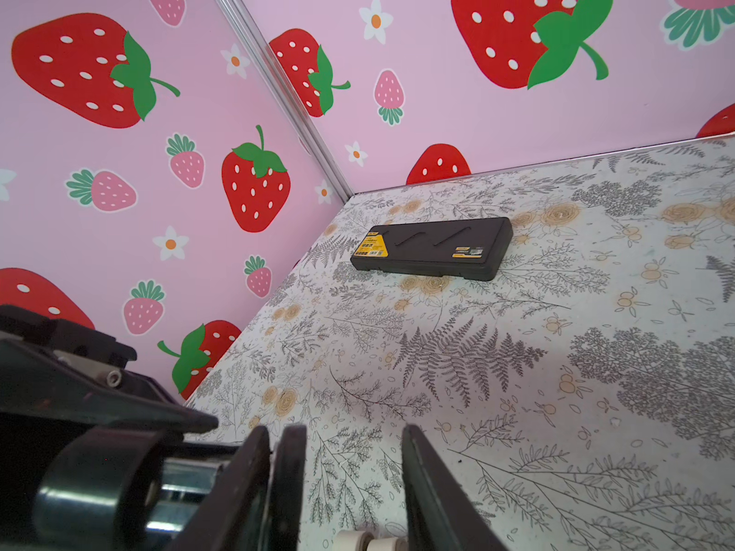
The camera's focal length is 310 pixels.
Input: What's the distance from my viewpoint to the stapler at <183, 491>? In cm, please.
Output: I'd estimate 7.8 cm.
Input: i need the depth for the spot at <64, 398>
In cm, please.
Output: It's roughly 9.1 cm from the lens.
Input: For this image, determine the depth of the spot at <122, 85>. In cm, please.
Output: Looks like 49.9 cm.
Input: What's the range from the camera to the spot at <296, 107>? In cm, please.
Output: 72.1 cm from the camera.
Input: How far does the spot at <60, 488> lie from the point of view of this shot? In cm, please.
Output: Depth: 6.9 cm.
